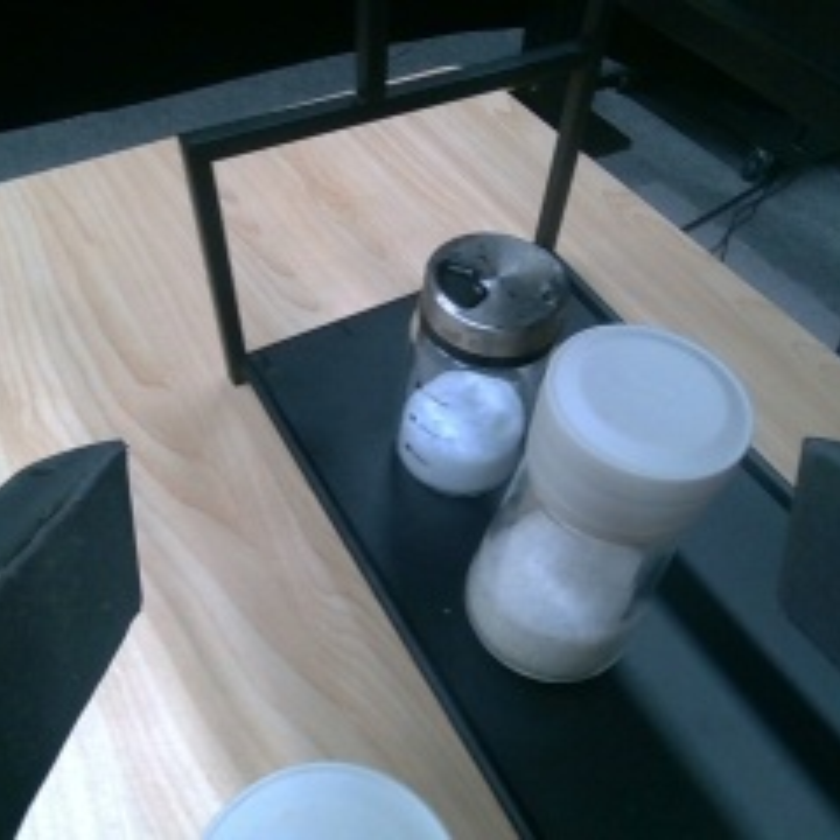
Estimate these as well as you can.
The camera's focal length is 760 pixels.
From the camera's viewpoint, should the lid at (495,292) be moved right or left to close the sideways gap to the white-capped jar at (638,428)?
right
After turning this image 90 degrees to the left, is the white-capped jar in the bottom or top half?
top
